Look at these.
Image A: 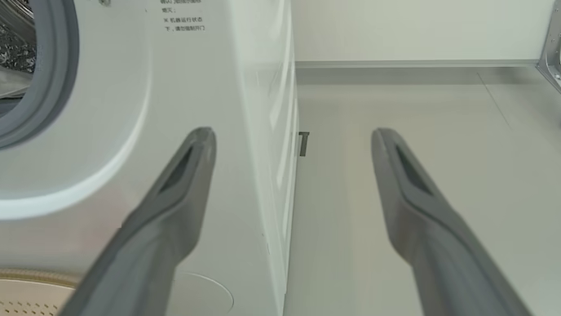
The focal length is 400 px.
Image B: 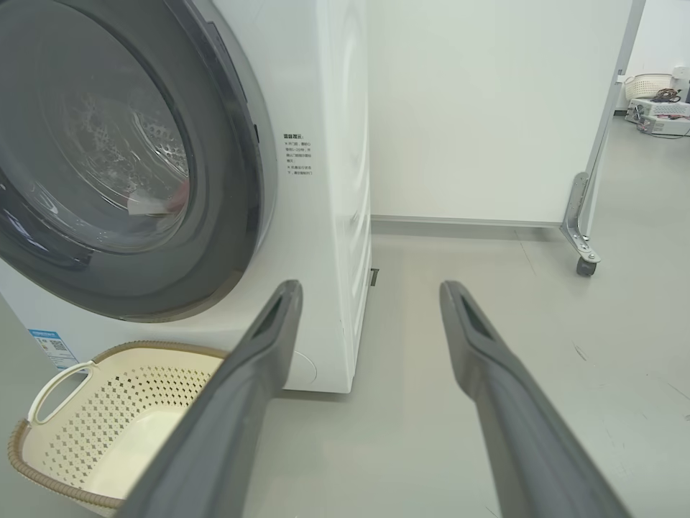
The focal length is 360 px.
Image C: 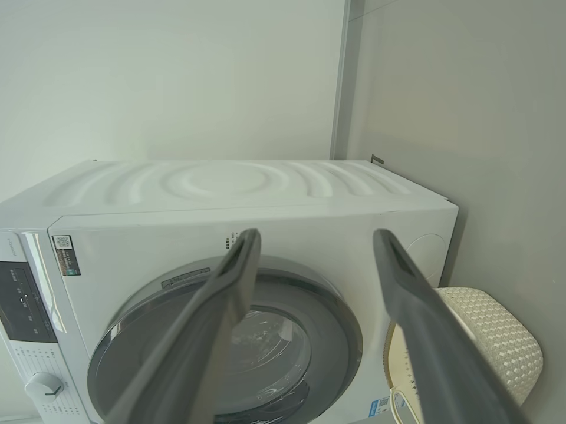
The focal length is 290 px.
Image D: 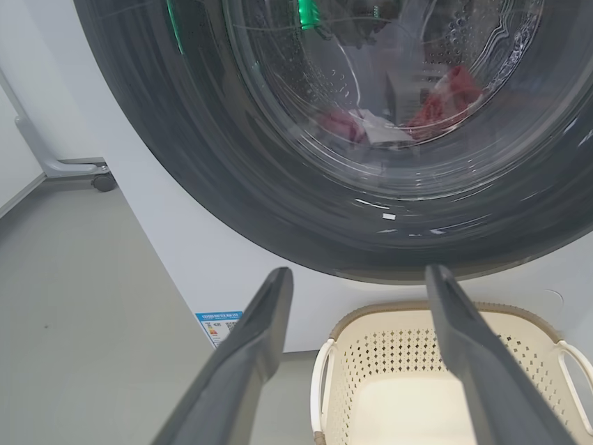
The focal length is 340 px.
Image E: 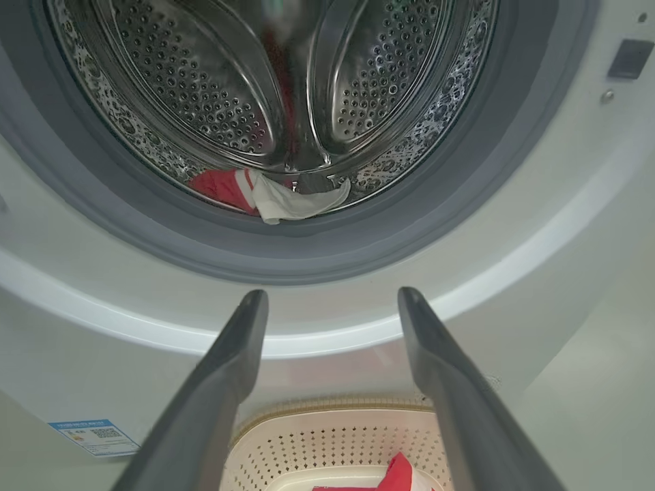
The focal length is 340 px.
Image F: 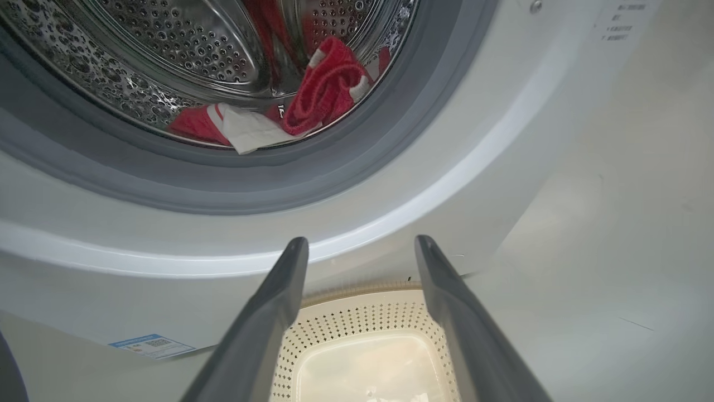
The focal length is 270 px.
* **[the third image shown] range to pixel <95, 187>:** 56 centimeters
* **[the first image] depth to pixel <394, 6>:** 81 centimeters
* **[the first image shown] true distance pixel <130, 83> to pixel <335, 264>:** 40 centimeters
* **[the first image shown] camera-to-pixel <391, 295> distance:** 55 centimeters
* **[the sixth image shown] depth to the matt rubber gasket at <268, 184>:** 22 centimeters
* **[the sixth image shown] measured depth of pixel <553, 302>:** 45 centimeters
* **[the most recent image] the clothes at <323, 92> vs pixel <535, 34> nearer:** pixel <535, 34>
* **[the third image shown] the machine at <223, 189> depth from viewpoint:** 54 centimeters
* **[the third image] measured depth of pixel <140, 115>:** 87 centimeters
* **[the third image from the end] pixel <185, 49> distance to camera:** 26 centimeters
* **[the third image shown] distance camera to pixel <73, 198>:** 50 centimeters
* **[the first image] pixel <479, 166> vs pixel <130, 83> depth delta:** 42 centimeters
